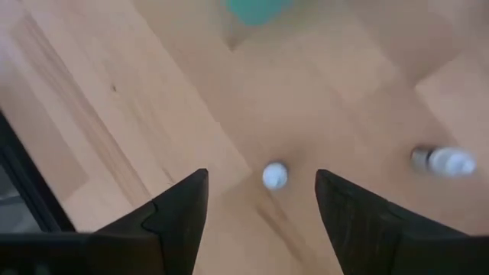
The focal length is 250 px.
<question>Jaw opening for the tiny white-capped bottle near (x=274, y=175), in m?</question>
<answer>0.018 m.</answer>
